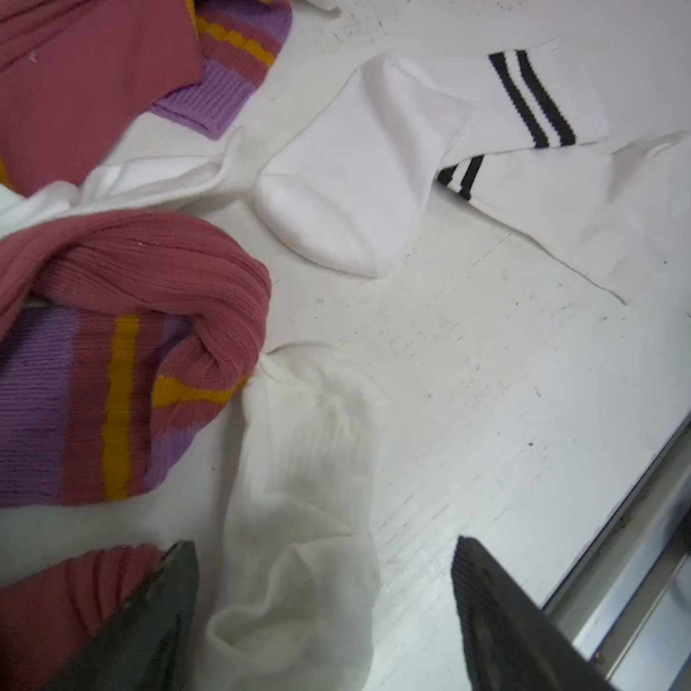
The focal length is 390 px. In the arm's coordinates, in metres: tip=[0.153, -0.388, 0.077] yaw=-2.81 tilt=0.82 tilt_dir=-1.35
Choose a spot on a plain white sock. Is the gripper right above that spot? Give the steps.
Plain white sock: pixel (307, 479)
Going straight down, the gripper lands at: (312, 537)
Gap right in the image ≈ -0.001 m
Gap up in the image ≈ 0.018 m
Image right, in the arm's axes = (cos(yaw), sin(yaw)) = (cos(-2.81), sin(-2.81)) = (-0.946, -0.326)
Image up, in the arm's axes = (-sin(yaw), cos(yaw)) = (0.326, -0.946)
Move = gap right × image right + gap up × image up = -0.001 × (-0.946, -0.326) + 0.018 × (0.326, -0.946) = (0.007, -0.017) m
Target = tip + move = (0.153, -0.388) + (0.007, -0.017) = (0.160, -0.405) m
Length of the move = √(0.007² + (-0.017)²) = 0.018 m
Lined up (within 0.02 m)? 0.018 < 0.02, so yes
